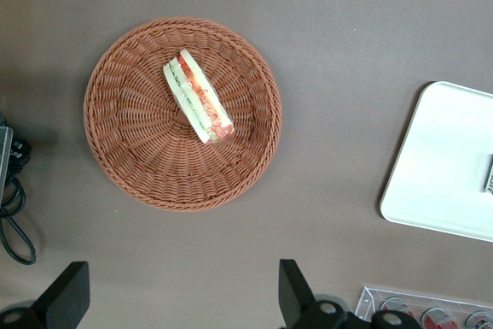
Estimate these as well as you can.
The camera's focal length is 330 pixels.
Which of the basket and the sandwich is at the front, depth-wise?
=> the sandwich
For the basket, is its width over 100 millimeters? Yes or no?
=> yes
